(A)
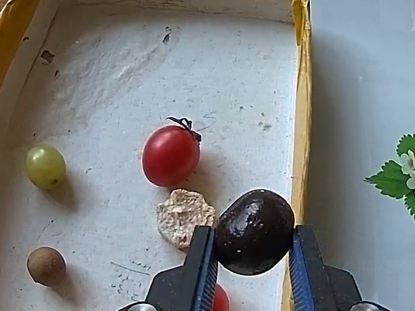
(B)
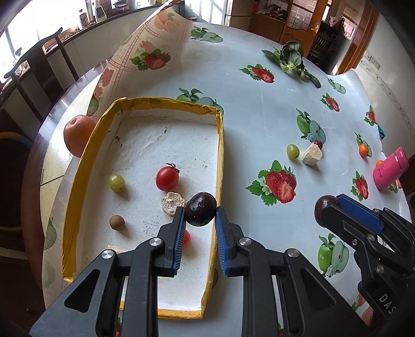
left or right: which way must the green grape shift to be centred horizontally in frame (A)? Right
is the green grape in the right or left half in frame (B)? Left
